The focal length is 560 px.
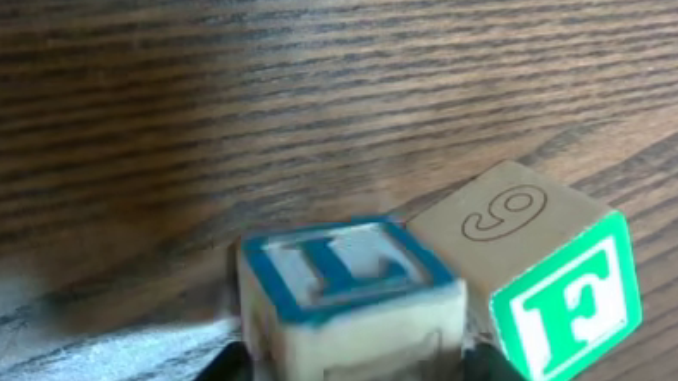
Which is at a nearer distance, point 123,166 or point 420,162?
point 123,166

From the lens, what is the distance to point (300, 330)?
7.8 centimetres

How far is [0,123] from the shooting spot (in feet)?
0.273

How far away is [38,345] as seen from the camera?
97mm

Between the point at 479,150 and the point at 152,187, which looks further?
the point at 479,150

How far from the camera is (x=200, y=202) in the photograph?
0.324 ft

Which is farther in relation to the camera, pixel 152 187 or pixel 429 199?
pixel 429 199

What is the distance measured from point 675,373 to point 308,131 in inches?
5.95

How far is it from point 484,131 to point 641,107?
4.5 centimetres

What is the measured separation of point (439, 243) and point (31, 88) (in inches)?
2.90

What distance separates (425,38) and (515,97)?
2.6 cm

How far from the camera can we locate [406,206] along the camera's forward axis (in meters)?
0.115

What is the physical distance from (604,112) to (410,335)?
0.077 metres

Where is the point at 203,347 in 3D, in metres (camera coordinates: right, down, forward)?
(-0.026, 0.030, 0.109)

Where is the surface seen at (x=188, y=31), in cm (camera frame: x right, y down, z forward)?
(-2.4, -2.5, 8.8)

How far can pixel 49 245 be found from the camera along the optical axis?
0.092 m

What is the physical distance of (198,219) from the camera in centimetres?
10.0

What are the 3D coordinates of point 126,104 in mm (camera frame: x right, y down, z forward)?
(-34, -14, 89)

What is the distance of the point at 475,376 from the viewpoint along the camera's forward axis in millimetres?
82

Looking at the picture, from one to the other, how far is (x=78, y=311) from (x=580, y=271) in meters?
0.087

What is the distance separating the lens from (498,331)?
9.5cm
